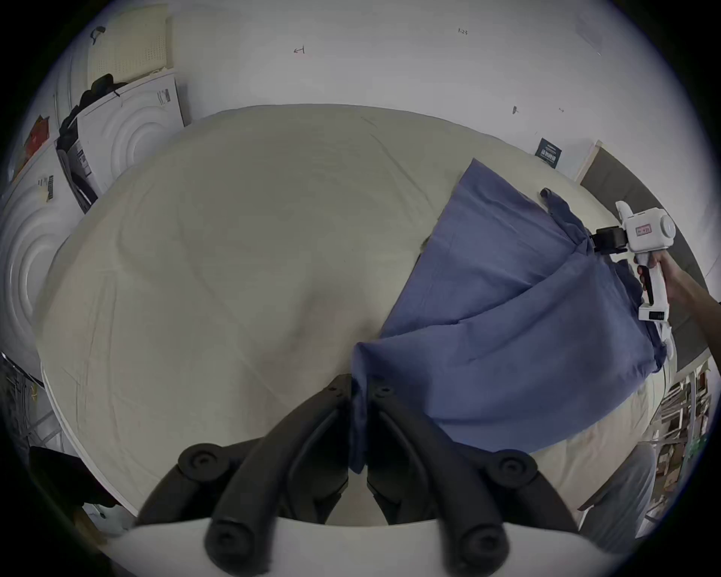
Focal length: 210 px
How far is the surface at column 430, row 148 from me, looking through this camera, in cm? I'd estimate 34.2 cm.
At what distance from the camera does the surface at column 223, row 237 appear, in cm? 17.0 cm.
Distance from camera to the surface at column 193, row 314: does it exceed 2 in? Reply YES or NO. YES
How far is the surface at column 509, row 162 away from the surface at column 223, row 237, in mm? Somewhere around 654 mm.
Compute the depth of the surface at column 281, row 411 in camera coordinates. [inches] I'd say 4.1 in.
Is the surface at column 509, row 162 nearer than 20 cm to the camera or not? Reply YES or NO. NO
